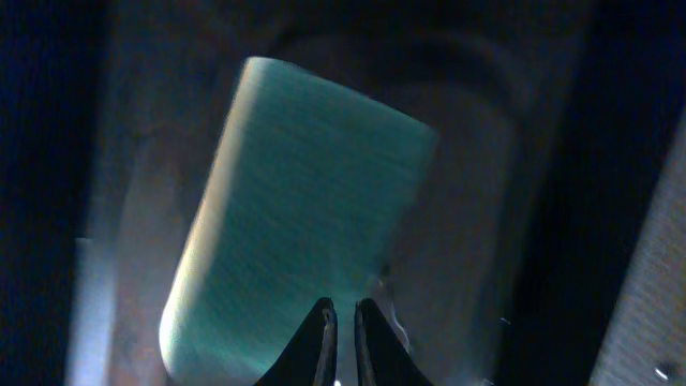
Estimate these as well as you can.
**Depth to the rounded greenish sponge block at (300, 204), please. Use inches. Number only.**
5.5

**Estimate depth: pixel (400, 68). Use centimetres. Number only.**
12.9

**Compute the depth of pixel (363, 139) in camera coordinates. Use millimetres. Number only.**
138

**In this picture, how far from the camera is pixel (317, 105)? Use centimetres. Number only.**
13.3

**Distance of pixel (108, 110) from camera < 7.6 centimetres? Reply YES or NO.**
NO.

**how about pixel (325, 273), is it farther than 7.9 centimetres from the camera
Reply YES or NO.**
YES.

